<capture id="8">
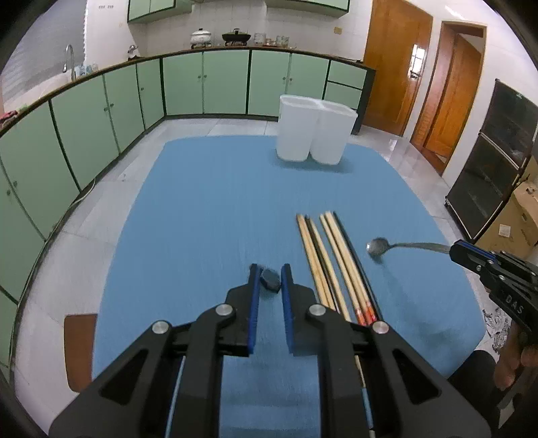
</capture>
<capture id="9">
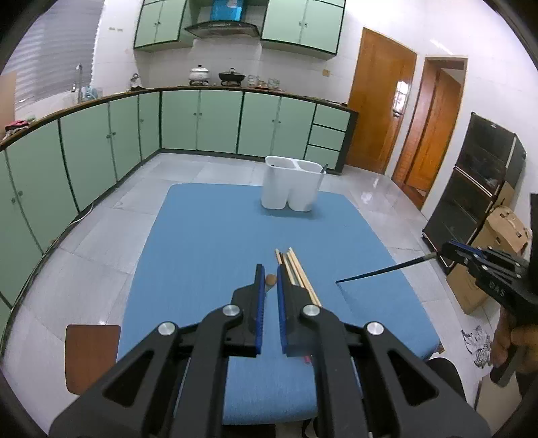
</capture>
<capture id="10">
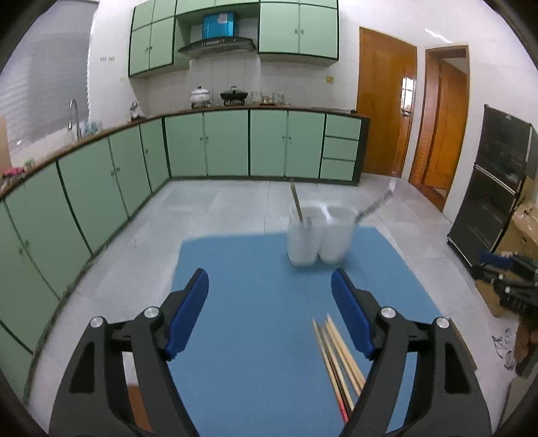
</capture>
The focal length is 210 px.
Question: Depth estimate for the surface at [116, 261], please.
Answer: 1.07 m

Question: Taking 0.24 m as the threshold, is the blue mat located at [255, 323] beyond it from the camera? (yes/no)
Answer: Yes

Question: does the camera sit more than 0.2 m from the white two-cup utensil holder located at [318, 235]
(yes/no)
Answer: Yes

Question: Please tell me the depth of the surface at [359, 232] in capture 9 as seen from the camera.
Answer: 0.52 m

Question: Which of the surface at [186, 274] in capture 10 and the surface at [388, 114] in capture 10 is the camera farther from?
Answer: The surface at [388, 114] in capture 10

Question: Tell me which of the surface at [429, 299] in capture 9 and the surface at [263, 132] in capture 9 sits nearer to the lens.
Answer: The surface at [429, 299] in capture 9

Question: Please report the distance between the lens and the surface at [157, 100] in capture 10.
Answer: 2.10 m

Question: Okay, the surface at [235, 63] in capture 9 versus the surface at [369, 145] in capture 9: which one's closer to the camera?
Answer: The surface at [235, 63] in capture 9

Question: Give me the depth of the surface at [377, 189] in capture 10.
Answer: 2.16 m

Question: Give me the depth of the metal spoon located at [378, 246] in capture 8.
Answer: 0.26 m

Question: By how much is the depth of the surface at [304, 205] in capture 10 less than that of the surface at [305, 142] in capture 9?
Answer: 1.61 m

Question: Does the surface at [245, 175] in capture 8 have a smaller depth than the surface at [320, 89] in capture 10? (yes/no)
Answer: Yes

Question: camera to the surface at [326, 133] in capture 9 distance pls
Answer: 1.99 m

